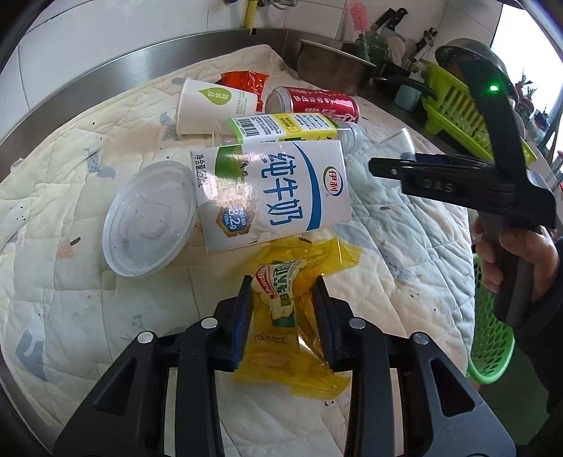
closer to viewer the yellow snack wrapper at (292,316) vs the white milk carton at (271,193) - the yellow snack wrapper
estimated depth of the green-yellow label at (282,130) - 6.7 in
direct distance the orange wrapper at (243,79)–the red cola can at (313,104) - 5.8 in
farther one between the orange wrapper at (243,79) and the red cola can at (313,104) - the orange wrapper
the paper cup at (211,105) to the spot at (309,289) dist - 7.7 in
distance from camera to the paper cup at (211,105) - 7.4 in
